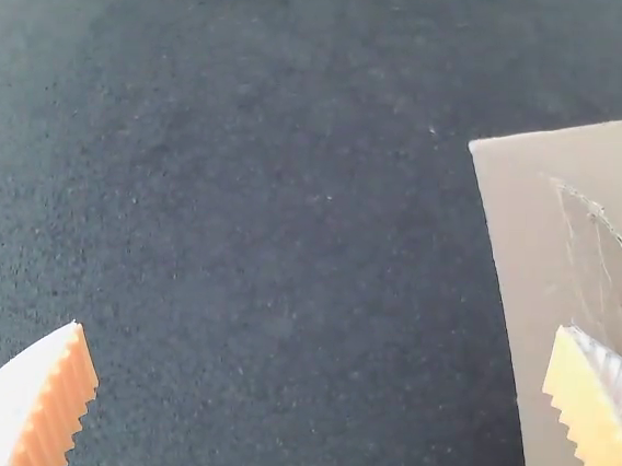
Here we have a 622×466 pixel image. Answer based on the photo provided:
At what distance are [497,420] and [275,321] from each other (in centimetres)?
11.9

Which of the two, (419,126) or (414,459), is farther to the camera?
(419,126)

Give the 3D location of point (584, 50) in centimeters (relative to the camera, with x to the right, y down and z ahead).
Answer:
(19.5, -13.2, 37.5)

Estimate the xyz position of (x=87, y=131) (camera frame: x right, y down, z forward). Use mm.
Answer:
(-130, -59, 323)

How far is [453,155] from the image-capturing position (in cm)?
32.9

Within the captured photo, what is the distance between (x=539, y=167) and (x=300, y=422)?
15.7cm

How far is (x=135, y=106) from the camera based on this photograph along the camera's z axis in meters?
0.332

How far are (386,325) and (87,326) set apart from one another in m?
0.147

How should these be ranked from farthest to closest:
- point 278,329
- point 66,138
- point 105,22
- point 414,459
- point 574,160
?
point 105,22, point 66,138, point 278,329, point 414,459, point 574,160

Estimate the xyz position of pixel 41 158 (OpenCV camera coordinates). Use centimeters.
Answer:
(-15.6, -4.4, 31.5)

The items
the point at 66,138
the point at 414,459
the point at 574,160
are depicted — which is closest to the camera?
the point at 574,160

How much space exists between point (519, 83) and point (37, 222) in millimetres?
301

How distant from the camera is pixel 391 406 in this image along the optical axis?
0.886ft

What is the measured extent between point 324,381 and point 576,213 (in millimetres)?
144

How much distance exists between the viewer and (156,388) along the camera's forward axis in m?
0.267

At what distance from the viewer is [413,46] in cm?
36.2

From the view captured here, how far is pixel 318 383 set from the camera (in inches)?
10.74

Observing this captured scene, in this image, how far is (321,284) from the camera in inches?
11.54

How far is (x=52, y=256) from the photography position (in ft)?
0.954

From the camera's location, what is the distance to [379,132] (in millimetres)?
332

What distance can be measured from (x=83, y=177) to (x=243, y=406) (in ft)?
0.497

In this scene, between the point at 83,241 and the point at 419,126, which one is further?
the point at 419,126
